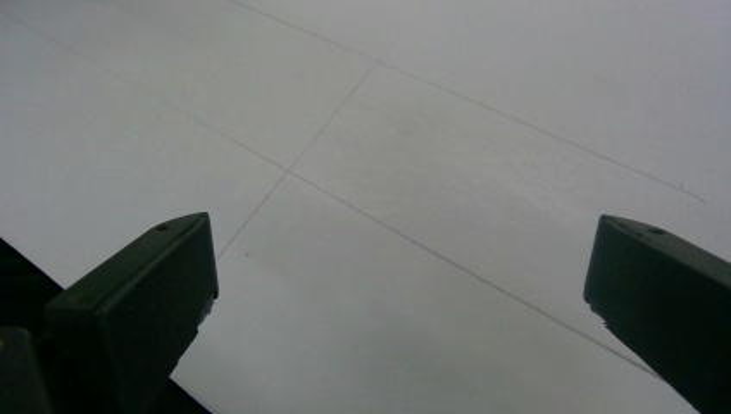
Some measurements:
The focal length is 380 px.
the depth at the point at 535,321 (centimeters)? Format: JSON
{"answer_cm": 16.4}
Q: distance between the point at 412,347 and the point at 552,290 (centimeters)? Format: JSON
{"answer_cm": 6.9}
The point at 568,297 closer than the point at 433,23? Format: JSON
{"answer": true}
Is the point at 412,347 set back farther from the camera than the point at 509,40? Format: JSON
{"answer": false}
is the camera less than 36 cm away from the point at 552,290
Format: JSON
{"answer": true}
